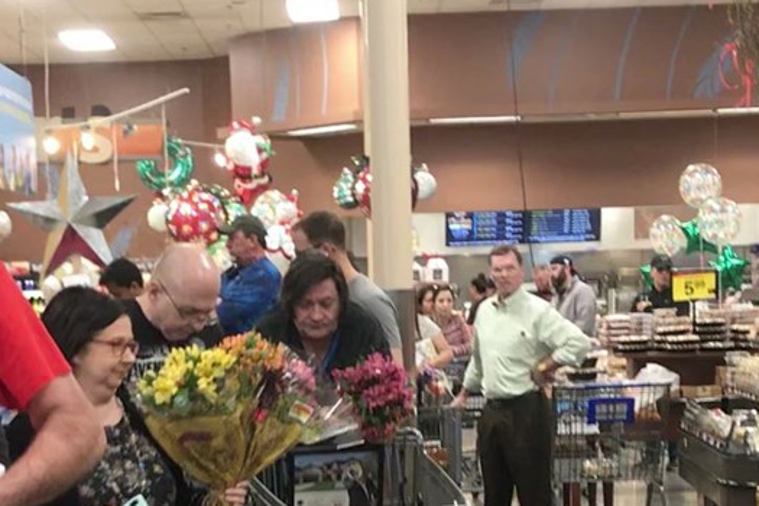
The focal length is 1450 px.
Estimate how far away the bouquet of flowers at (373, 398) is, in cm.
445.3
